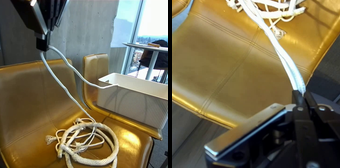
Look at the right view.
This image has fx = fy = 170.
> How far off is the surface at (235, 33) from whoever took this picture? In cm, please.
Close to 53.4 centimeters.
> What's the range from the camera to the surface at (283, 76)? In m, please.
The surface at (283, 76) sits about 0.493 meters away.
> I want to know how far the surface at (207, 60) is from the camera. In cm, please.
Roughly 45.8 centimeters from the viewpoint.
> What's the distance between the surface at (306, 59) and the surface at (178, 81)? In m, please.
The distance is about 0.340 meters.
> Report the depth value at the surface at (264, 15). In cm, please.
48.7 centimeters or so.
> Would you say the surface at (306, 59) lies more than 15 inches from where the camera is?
Yes
